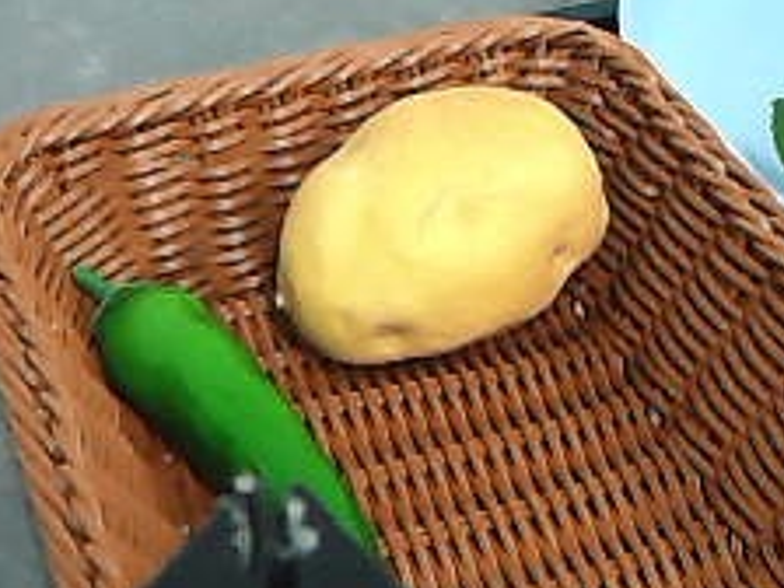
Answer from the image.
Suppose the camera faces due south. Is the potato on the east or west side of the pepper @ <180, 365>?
west

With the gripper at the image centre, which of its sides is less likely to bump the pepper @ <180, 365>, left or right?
right

